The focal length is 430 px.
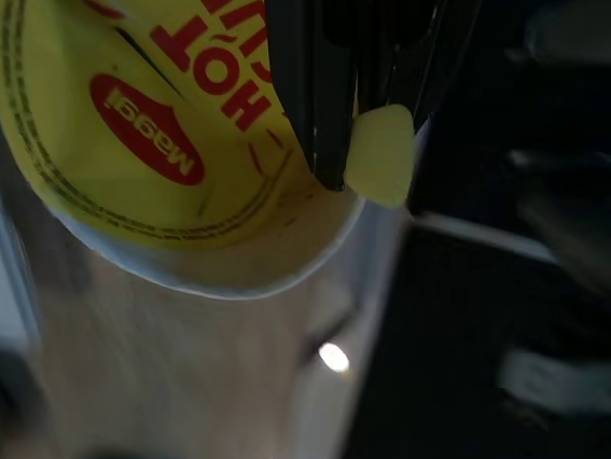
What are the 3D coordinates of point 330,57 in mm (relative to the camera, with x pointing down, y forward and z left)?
(-27, 68, -4)

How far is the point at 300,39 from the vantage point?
6.5cm

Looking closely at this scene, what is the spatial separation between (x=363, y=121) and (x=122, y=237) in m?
0.06

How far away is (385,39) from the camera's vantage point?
0.231ft

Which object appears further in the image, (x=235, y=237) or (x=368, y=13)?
(x=235, y=237)

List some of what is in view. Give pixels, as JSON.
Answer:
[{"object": "cup", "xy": [167, 136]}]

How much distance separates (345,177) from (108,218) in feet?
0.19

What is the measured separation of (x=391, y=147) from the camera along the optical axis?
8.0 centimetres

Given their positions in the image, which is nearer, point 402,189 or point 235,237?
point 402,189

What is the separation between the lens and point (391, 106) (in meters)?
0.08

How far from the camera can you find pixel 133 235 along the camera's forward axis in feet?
0.35

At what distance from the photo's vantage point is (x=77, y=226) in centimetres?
9.5

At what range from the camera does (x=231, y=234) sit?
0.411 feet

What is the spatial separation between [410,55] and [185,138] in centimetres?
8.2

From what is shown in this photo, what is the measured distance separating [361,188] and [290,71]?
27mm

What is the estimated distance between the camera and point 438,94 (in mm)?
78

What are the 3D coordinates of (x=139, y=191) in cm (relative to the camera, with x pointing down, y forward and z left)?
(-1.0, 11.6, 4.5)
